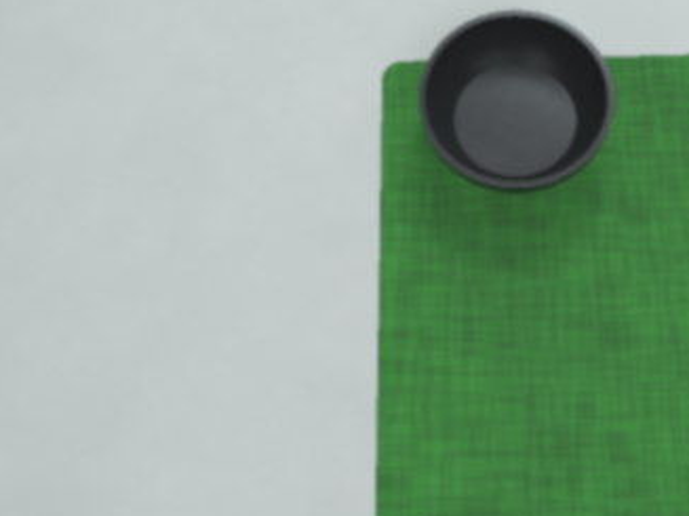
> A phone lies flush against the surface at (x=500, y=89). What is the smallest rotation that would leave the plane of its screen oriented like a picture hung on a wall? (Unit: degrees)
90°
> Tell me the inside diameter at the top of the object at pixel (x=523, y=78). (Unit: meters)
0.086 m
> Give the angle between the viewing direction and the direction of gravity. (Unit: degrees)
19°
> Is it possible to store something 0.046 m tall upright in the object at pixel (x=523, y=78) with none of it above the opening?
no
